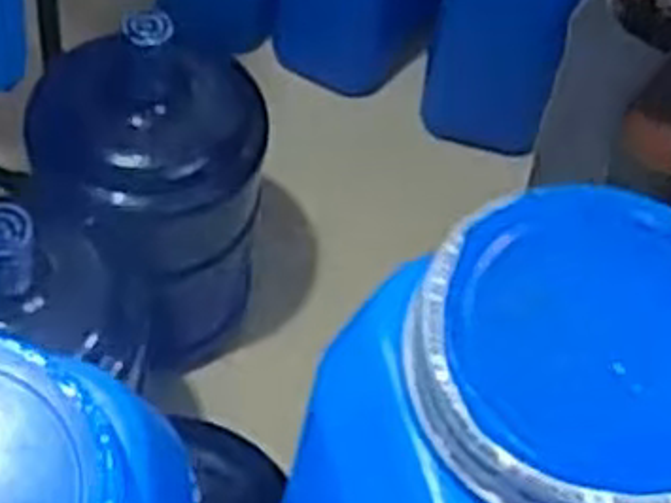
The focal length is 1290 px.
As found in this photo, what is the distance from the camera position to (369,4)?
1.696 m

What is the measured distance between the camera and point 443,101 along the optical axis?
1.756 m

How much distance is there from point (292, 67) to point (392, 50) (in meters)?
0.161

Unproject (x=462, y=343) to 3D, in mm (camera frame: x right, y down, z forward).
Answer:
(40, 29, 426)

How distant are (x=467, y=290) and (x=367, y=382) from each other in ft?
0.180

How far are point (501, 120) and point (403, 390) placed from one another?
1.283m

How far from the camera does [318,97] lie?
6.082ft

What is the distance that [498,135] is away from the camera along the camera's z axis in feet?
5.621

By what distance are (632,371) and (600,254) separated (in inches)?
1.61

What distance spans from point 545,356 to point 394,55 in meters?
1.355

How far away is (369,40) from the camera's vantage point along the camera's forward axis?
1.743m

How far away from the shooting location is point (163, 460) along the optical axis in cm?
48.2

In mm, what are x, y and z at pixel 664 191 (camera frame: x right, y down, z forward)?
(326, -61, 1333)

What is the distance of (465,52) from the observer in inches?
65.78

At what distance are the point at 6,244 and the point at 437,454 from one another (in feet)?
2.445

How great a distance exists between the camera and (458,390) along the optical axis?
16.31 inches

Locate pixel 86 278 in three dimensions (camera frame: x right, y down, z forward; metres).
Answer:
(-0.236, 0.026, 1.206)

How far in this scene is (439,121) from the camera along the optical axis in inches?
69.74
